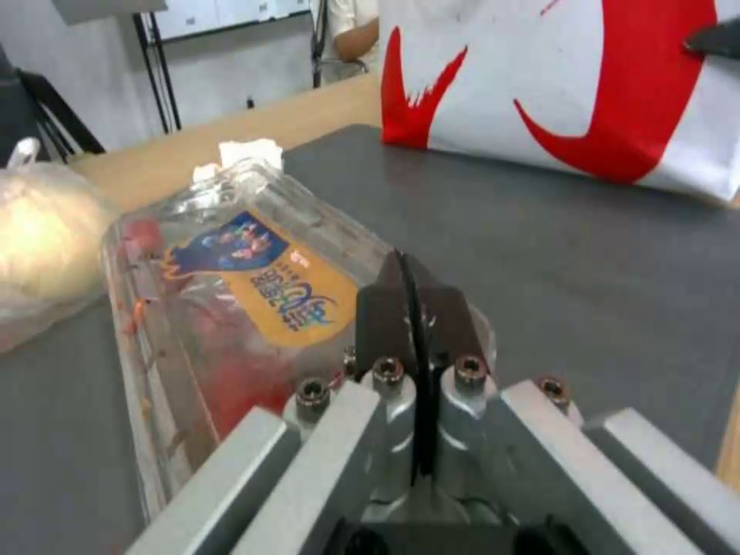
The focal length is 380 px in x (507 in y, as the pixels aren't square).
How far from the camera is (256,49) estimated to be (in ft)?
8.752

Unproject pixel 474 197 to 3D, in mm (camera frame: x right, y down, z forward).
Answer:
(77, -45, 275)

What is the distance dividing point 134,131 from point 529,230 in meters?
2.693

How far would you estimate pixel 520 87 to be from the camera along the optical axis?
264 millimetres

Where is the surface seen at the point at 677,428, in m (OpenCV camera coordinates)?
(0.104, 0.038, 0.125)

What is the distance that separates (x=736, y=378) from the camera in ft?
0.445

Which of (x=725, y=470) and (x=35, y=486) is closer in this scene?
(x=725, y=470)

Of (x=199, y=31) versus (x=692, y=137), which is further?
(x=199, y=31)

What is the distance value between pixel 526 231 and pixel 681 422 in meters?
0.120

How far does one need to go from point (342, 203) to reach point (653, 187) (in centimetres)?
21.6

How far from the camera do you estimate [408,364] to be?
0.102 metres

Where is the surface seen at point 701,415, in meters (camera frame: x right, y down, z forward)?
(0.114, 0.035, 0.127)

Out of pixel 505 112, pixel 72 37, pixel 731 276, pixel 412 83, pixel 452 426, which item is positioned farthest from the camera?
pixel 72 37

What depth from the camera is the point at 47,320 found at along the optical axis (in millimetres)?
199

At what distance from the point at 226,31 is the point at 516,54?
101.50 inches

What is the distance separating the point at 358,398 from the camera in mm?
84

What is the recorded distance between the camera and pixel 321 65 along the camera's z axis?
1982 mm

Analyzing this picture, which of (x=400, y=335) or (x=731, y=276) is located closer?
(x=400, y=335)

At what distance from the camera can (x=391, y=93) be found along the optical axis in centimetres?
36.7

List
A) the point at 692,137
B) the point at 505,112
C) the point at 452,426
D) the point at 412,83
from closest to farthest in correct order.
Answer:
the point at 452,426 → the point at 692,137 → the point at 505,112 → the point at 412,83

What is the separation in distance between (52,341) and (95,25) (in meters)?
2.534

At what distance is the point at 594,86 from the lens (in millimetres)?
240

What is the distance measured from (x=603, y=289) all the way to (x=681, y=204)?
0.335 feet
